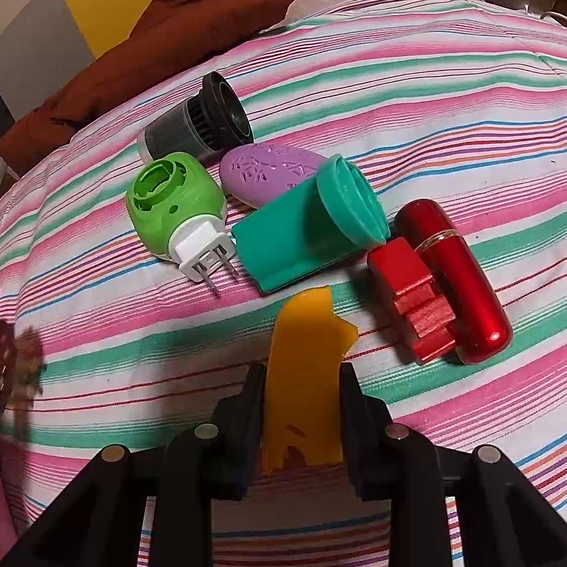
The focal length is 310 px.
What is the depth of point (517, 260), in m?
0.12
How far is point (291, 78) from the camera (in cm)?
21.6
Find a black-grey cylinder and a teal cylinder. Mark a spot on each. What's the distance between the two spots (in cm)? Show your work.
Black-grey cylinder: at (198, 121), depth ~ 15.7 cm
Teal cylinder: at (307, 235), depth ~ 11.6 cm
Gap in the image plane ~ 10.0 cm
Depth gap = 15.7 - 11.6 = 4.1 cm
Straight-line distance = sqrt(gap in the image plane**2 + depth gap**2) = sqrt(10.0**2 + 4.1**2) = 10.8 cm
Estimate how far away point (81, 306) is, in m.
0.17
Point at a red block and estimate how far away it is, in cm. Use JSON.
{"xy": [413, 298], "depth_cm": 10.3}
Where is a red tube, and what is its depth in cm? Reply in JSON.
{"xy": [454, 275], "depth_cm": 10.7}
